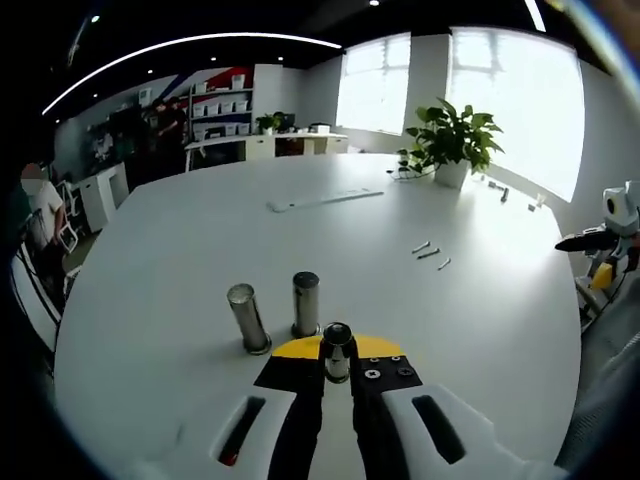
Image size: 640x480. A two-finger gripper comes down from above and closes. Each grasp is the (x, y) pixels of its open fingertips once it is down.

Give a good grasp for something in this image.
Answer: [[223, 327], [273, 312]]

